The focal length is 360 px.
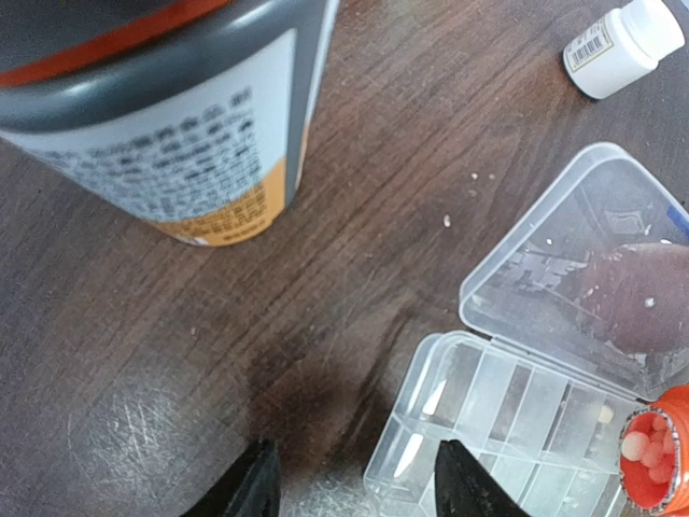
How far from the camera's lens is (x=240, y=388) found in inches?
4.05

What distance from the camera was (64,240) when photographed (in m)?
0.09

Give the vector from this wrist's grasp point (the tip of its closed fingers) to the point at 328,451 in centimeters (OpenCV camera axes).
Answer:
(-0.9, 0.6, 1.4)

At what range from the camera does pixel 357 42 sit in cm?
12.0

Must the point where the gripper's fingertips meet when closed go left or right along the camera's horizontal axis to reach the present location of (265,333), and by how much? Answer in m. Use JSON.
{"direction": "left", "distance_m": 0.028}

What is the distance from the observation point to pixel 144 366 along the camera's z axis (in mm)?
97

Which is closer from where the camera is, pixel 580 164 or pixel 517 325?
pixel 580 164

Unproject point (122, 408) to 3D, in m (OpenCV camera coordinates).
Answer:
(-0.074, 0.044, 0.094)

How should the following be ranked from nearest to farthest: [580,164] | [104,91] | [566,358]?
[104,91] < [580,164] < [566,358]

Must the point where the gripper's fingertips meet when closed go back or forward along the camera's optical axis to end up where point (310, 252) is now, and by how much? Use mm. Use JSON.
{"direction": "forward", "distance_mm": 18}

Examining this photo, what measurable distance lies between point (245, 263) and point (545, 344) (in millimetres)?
104

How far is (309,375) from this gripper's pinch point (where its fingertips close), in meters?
0.03

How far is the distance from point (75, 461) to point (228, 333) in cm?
7.7

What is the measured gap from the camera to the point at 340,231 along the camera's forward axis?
113 mm

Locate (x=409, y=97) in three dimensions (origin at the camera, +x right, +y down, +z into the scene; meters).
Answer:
(0.020, -0.063, 0.122)

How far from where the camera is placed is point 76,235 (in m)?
0.09

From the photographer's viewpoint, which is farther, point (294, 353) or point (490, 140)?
point (490, 140)

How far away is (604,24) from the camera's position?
11.0cm

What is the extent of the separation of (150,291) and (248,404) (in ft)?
0.15

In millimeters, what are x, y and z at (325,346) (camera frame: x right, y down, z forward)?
(-9, 24, 109)

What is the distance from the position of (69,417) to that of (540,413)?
168mm

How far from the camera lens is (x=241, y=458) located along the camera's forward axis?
0.258 feet

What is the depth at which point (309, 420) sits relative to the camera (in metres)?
0.11

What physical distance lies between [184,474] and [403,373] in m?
0.08

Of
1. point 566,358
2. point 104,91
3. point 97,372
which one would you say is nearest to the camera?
point 104,91

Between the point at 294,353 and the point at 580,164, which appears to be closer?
the point at 580,164

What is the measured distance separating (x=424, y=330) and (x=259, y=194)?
0.07m
